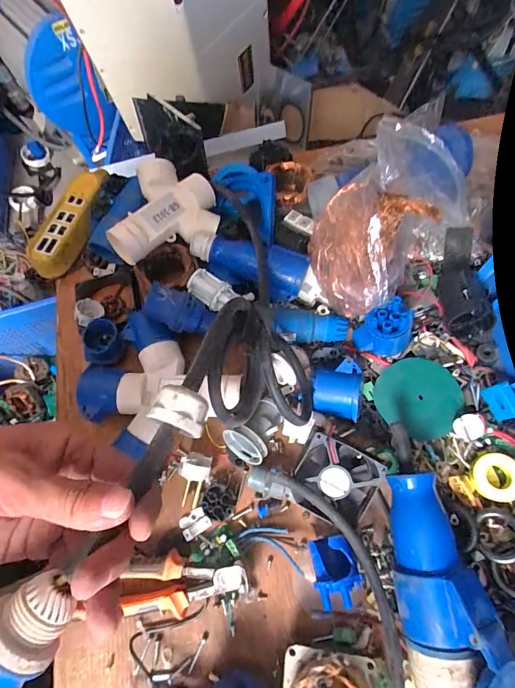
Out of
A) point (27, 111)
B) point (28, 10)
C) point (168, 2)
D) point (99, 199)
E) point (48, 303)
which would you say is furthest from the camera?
point (27, 111)

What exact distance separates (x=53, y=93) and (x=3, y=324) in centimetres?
79.2

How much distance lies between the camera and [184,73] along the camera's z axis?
3.095 feet

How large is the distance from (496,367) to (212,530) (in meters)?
0.371

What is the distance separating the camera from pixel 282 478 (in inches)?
14.91

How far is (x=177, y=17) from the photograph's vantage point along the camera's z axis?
0.808m

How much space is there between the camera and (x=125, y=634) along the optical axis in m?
0.379

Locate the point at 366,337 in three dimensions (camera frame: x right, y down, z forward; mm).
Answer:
(126, -7, 430)

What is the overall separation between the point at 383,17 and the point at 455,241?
1.556 metres

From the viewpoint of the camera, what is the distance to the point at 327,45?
1.198 metres

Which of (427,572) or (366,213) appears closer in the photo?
(427,572)

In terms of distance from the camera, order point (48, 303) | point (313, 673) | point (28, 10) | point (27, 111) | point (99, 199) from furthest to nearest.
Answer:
1. point (27, 111)
2. point (28, 10)
3. point (48, 303)
4. point (99, 199)
5. point (313, 673)

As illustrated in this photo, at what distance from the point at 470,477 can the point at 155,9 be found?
41.12 inches

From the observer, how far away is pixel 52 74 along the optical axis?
114.5 cm

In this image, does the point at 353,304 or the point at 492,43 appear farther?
the point at 492,43

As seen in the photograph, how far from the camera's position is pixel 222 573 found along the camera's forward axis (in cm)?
36.9

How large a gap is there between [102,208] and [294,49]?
3.583 feet

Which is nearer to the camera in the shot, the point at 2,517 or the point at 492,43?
the point at 2,517

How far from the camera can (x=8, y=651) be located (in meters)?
0.144

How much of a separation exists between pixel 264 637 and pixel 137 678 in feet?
0.431

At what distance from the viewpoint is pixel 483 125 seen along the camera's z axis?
1.962ft

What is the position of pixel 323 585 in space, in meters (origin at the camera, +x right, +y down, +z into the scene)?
(0.062, 0.229, 0.353)

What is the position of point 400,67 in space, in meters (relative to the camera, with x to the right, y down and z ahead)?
(0.450, -0.873, 1.171)
